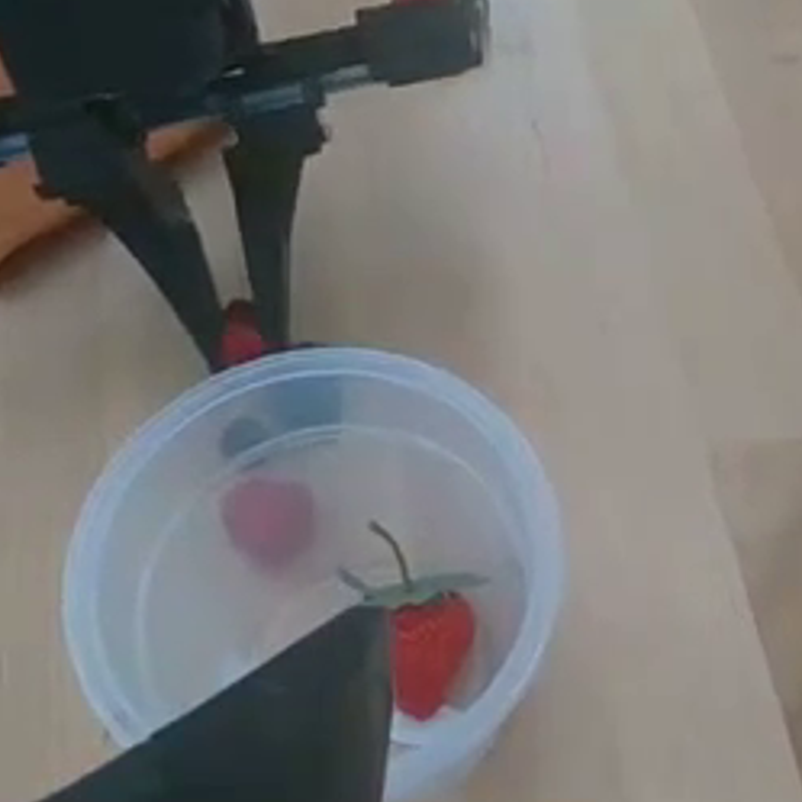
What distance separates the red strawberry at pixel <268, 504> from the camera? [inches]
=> 10.8 in.
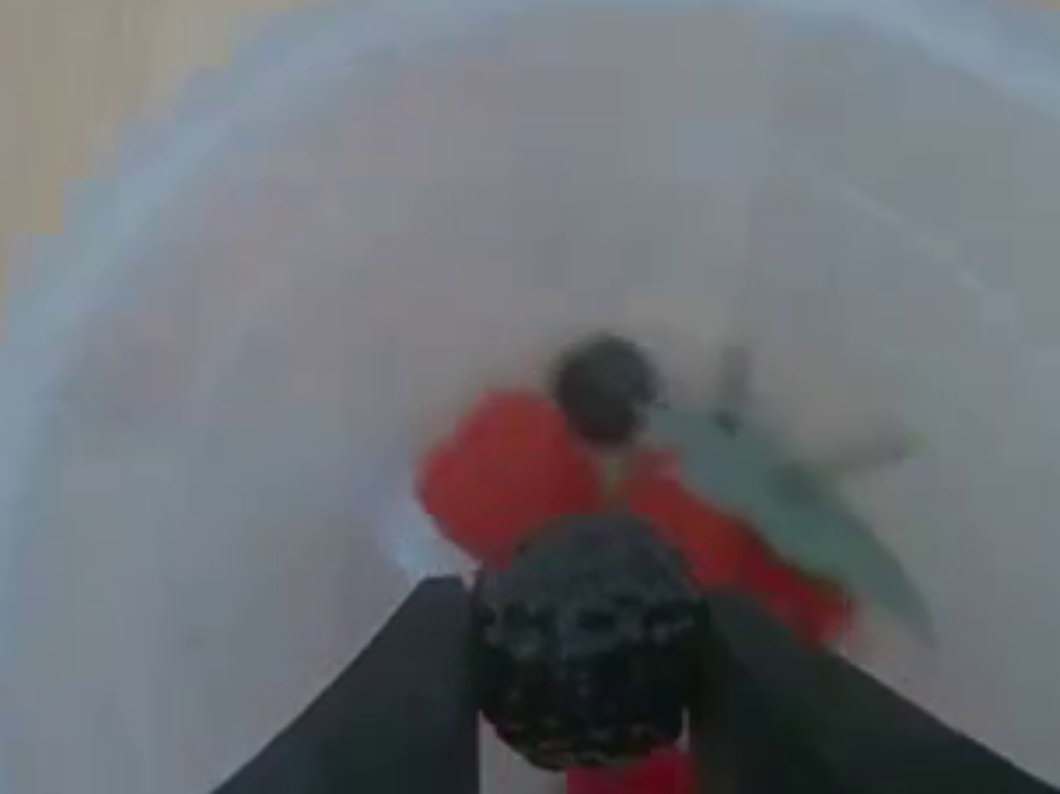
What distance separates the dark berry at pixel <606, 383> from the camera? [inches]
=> 6.3 in.
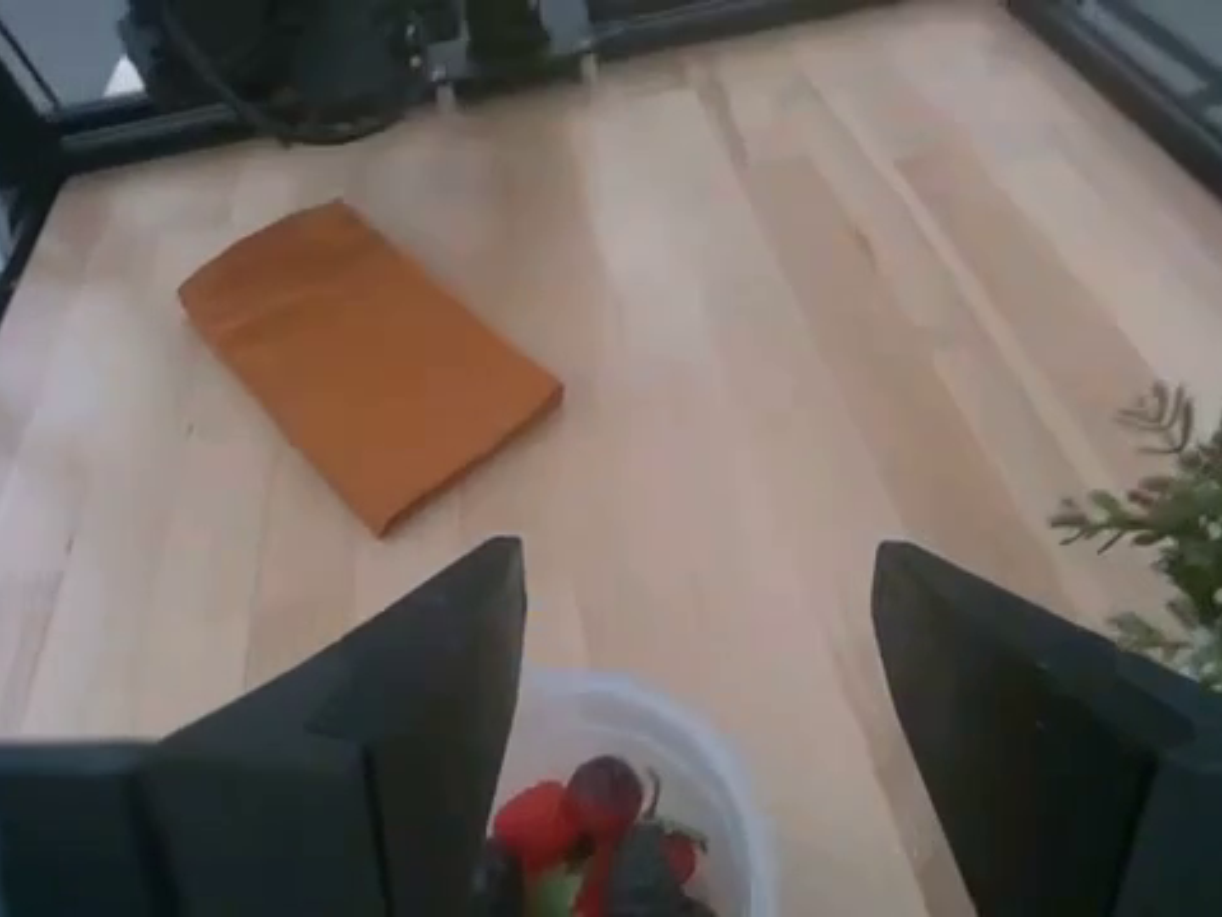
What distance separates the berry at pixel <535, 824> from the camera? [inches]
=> 9.8 in.
